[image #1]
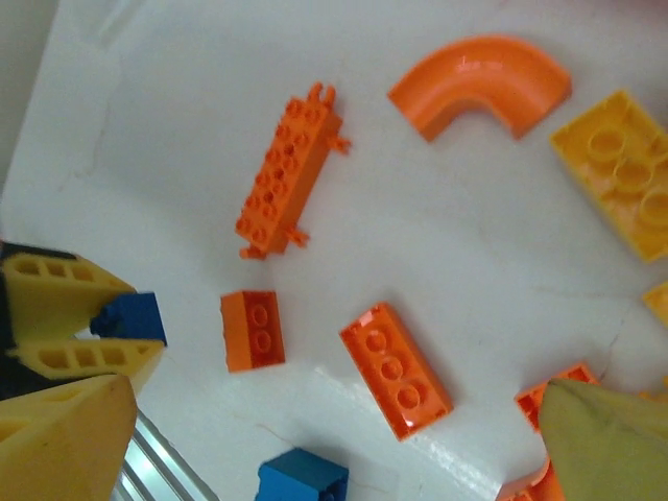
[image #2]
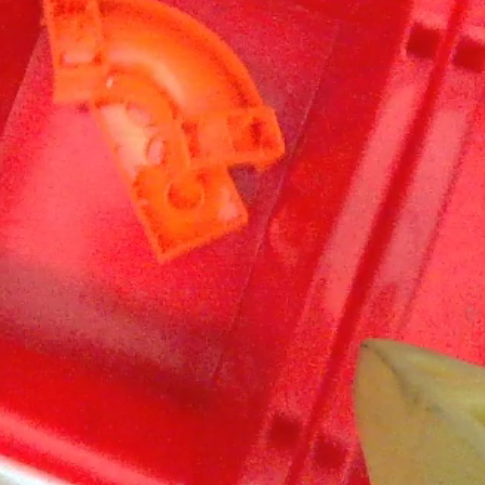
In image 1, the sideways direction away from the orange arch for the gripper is left.
